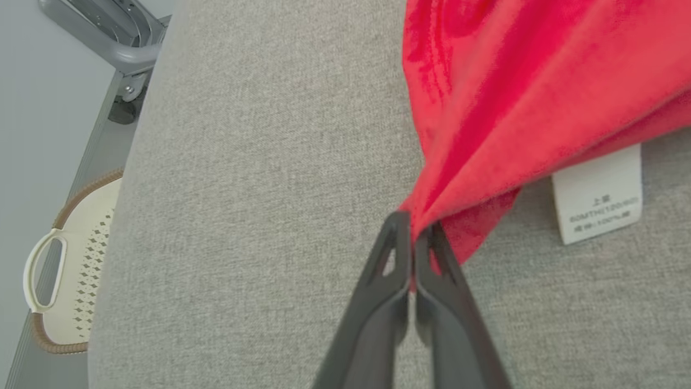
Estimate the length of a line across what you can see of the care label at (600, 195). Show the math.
Real span ≈ 2.8 cm
Opposite edges: (556, 210), (641, 182)
Span in pixels = √((641 - 556)² + (210 - 182)²) = 89 px
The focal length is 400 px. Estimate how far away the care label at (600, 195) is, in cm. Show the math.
Distance = focal length × real span / span in pixels = 400 × 2.8 / 89 = 12.6 cm
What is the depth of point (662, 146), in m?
0.14
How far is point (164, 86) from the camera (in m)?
0.26
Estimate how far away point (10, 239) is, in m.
0.58
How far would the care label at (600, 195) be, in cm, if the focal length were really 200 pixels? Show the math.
Distance = focal length × real span / span in pixels = 200 × 2.8 / 89 = 6.3 cm
